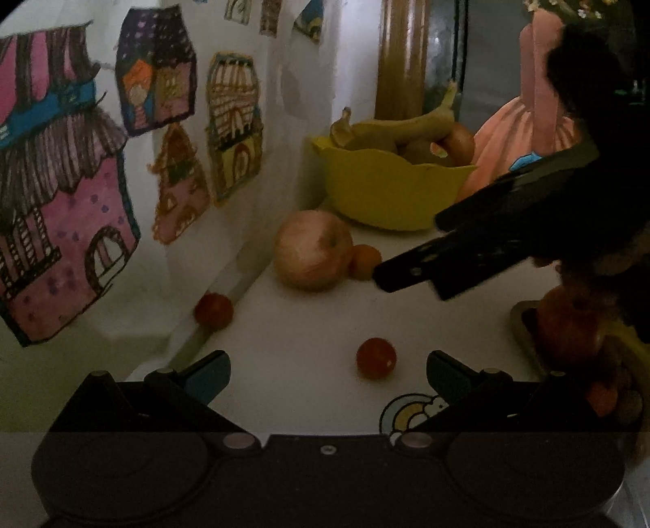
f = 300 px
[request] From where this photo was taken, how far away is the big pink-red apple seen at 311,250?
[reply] 22.3 cm
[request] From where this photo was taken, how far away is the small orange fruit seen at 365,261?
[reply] 26.3 cm
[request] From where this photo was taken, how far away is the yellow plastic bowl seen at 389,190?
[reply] 30.7 cm
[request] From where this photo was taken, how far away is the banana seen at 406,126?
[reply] 32.3 cm
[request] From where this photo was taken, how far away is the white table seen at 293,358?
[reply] 19.0 cm
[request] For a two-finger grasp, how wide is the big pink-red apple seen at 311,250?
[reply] 6.4 cm
